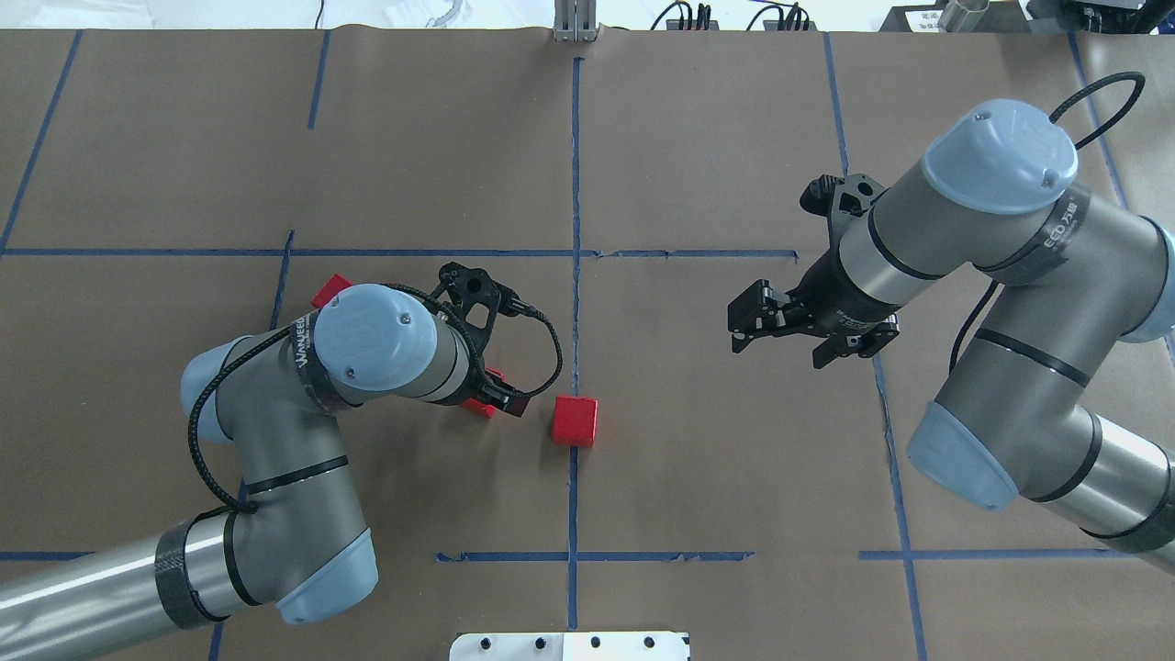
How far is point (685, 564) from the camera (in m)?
0.755
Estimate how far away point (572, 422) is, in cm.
76.1
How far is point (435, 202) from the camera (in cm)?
92.8
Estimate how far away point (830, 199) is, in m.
0.556
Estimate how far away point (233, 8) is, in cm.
119.7
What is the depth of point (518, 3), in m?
1.203
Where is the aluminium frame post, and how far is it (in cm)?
(573, 20), 99.3 cm
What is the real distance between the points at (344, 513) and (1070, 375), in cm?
51.7
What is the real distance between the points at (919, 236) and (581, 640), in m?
0.540
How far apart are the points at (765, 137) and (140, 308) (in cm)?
91.2
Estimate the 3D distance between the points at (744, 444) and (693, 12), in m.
0.779
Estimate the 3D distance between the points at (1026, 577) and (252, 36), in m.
1.332
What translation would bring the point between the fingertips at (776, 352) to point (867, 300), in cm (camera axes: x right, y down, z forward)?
3.2, -4.7, -14.9
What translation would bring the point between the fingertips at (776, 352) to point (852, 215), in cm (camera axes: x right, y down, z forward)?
2.7, -12.0, -12.9
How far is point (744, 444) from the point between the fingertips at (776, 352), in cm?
17.9
